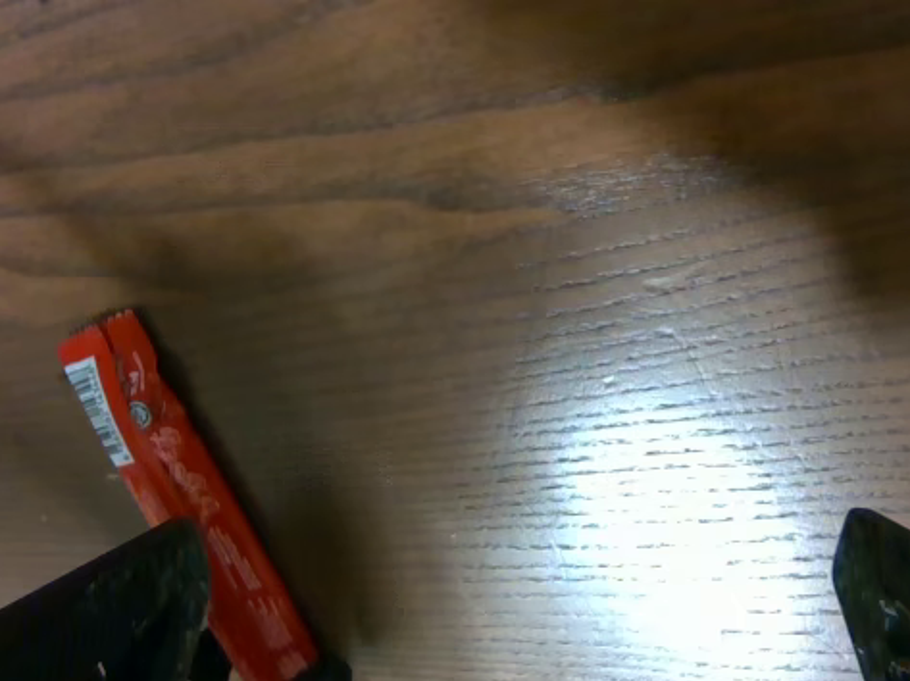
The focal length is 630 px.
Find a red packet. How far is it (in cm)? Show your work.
Location: (137, 414)
Opposite edges: (152, 524), (224, 484)
Size in the image = sqrt((224 - 152)^2 + (524 - 484)^2) = 82 px
True size: about 2.5 cm
Depth = focal length * true size / size in the image = 630 * 2.5 / 82 = 19.2 cm
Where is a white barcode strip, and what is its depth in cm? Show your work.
Location: (81, 372)
Opposite edges: (79, 363), (117, 463)
Size in the image = sqrt((117 - 79)^2 + (463 - 363)^2) = 107 px
True size: about 3.1 cm
Depth = focal length * true size / size in the image = 630 * 3.1 / 107 = 18.3 cm
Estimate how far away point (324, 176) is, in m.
0.145
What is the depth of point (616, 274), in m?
0.134
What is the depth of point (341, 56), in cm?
13.5
